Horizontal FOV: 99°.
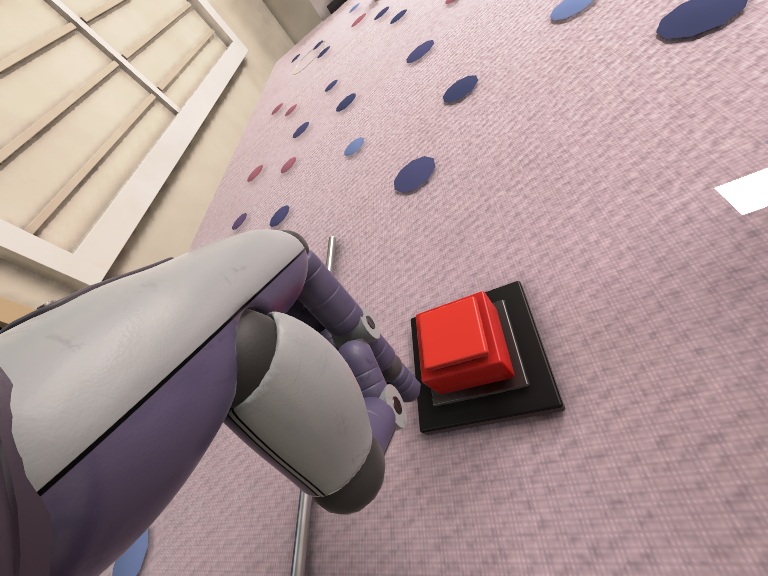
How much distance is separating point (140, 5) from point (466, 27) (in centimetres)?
159.0

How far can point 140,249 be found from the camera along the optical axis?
1.030m

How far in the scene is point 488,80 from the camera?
0.455 meters

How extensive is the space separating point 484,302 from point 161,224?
4.043ft

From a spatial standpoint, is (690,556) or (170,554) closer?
(690,556)

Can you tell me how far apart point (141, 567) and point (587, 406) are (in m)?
0.463

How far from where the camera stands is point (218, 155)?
1465 millimetres

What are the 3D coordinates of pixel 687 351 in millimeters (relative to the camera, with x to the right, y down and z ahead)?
(175, 37, 190)

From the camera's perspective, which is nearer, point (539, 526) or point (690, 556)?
point (690, 556)

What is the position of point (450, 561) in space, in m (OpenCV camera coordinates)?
(0.041, 0.167, 0.202)

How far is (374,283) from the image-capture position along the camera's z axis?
37.2 centimetres

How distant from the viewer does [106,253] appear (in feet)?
2.949

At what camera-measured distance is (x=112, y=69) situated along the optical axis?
1.151 metres

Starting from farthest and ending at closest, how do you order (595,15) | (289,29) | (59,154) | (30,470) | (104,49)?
(289,29) → (104,49) → (59,154) → (595,15) → (30,470)

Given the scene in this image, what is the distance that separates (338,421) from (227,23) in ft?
8.368

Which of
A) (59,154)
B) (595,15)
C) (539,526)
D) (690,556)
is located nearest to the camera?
(690,556)

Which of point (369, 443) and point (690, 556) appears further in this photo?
point (690, 556)

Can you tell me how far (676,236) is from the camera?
22.4 centimetres

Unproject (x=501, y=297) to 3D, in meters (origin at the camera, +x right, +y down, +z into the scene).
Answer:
(0.093, 0.008, 0.263)

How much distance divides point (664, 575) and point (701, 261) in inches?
6.88

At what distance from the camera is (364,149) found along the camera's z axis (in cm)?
56.1

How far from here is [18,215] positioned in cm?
80.9

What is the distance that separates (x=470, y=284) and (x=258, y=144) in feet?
3.001
